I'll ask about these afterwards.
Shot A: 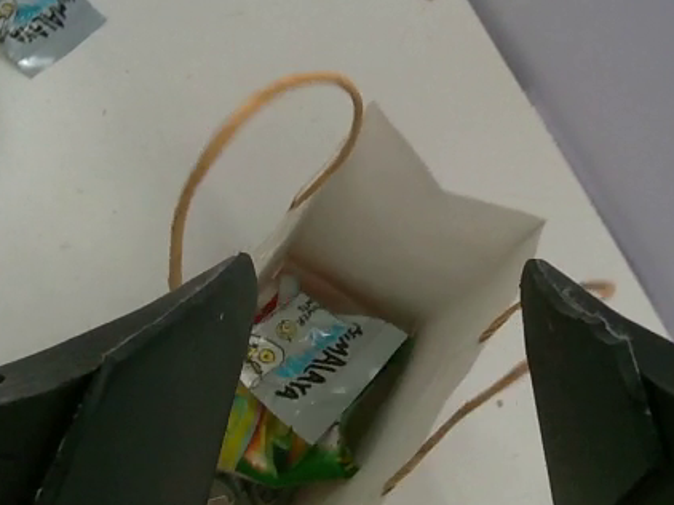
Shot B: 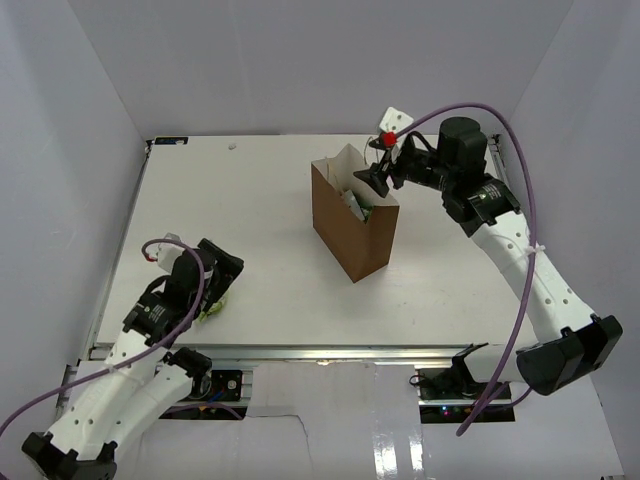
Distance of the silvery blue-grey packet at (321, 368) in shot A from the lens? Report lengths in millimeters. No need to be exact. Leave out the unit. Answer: 385
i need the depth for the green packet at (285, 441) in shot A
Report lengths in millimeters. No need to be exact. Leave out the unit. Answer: 356
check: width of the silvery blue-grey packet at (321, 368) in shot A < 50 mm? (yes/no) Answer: No.
